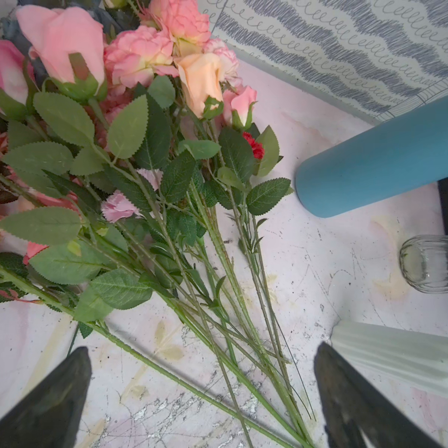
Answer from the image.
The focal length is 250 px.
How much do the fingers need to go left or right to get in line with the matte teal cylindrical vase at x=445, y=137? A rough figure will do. right by 9 in
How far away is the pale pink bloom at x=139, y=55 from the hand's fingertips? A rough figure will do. about 9 in
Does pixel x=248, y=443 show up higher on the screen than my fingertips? no
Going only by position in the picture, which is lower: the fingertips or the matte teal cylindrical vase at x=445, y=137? the fingertips
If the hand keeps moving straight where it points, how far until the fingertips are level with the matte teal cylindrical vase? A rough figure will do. about 7 in
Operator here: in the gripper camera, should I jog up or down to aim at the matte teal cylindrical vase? up
